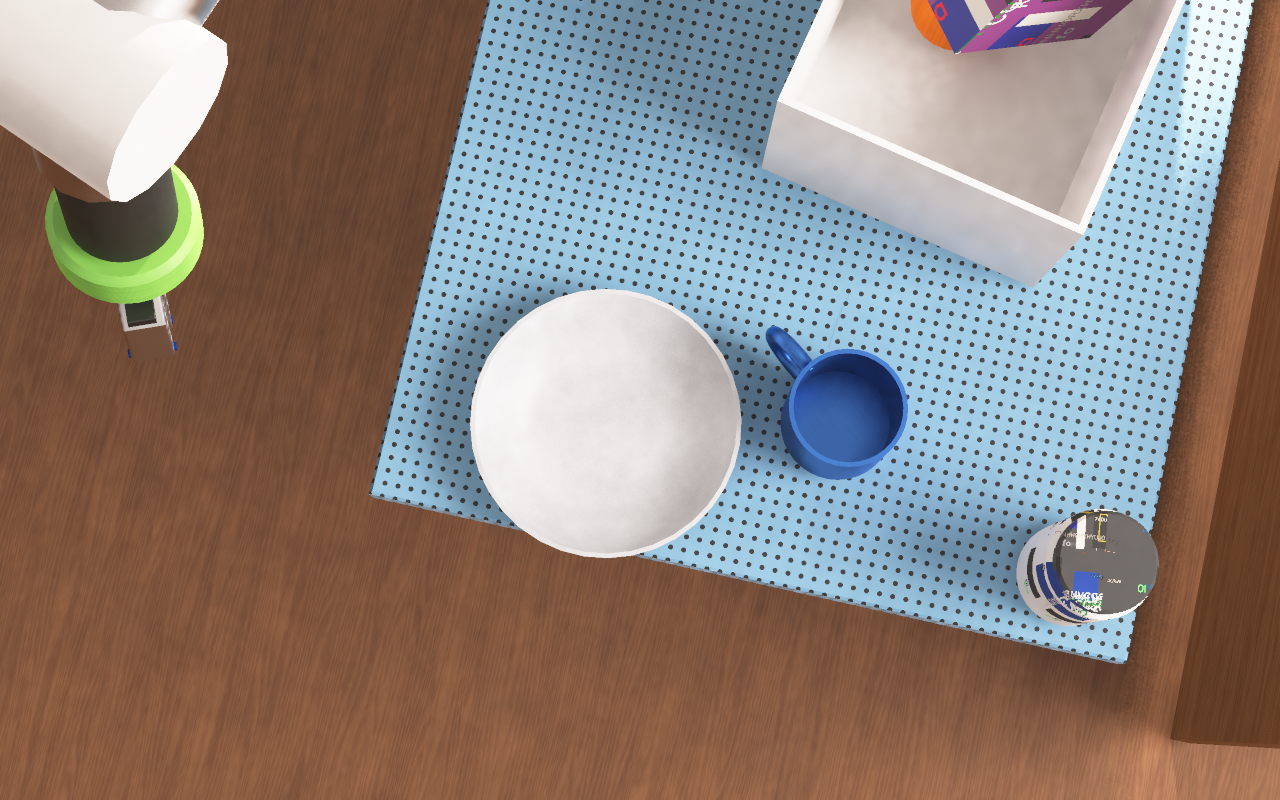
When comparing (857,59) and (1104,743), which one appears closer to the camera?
(857,59)

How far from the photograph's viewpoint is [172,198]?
105.3 cm

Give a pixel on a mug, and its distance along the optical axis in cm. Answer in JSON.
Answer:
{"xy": [838, 408], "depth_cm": 150.1}

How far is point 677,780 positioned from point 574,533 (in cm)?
85.8

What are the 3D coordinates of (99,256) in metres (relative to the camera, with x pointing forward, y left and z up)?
(1.062, 0.255, 0.068)

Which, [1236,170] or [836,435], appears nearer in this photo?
[836,435]

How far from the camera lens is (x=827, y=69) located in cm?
153.4

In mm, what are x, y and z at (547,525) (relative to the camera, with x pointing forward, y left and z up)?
(1471, 60, -82)

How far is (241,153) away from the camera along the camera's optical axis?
2.361 meters

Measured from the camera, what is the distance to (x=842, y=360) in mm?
1457

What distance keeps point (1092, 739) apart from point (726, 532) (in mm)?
920

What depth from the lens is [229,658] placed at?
2.289 m

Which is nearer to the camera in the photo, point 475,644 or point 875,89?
point 875,89

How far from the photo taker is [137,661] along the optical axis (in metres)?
2.288

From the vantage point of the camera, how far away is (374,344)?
233.4 cm

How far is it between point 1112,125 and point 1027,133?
0.114 meters

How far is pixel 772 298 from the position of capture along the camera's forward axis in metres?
1.515

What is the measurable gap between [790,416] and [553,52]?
313 mm
